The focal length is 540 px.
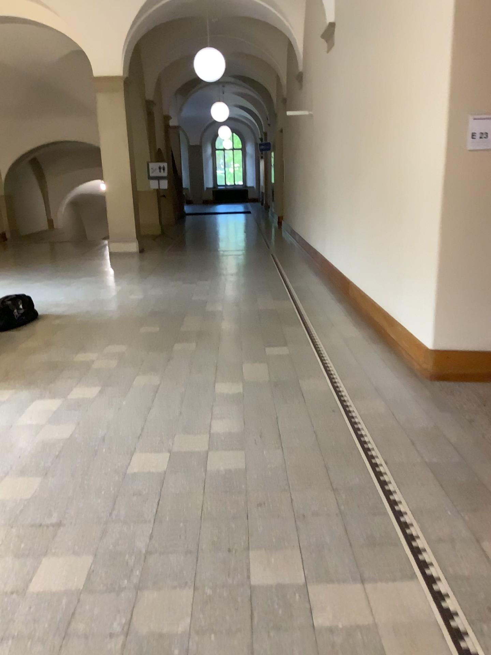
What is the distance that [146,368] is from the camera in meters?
4.16

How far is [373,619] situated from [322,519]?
1.80 feet

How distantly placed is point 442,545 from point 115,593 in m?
1.25

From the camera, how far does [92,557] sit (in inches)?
82.1

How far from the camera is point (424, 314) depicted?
12.8 feet

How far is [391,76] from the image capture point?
4.23m

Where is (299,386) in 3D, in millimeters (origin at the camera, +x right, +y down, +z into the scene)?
(379, 457, 3752)

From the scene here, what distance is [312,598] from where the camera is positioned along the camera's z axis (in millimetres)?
1858

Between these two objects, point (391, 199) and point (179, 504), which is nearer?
point (179, 504)

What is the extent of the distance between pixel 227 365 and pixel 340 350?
964 mm

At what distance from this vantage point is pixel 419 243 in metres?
3.94

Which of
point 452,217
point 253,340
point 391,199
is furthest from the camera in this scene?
point 253,340

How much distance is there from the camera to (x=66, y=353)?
14.9 feet

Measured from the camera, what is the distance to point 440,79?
3555mm

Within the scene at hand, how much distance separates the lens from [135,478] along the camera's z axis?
8.68 ft

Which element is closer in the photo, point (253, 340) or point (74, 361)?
point (74, 361)

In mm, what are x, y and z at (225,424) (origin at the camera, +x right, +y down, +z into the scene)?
(-115, 619, 3213)

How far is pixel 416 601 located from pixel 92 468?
1649mm

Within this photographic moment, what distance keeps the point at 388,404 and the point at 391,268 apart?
56.9 inches

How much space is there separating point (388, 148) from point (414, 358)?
1.68 m

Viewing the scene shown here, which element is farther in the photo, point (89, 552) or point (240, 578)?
point (89, 552)

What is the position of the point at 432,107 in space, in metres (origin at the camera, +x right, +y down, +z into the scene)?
(1.26, -1.43, 3.65)

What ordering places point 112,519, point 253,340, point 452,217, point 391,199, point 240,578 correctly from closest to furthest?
point 240,578 < point 112,519 < point 452,217 < point 391,199 < point 253,340
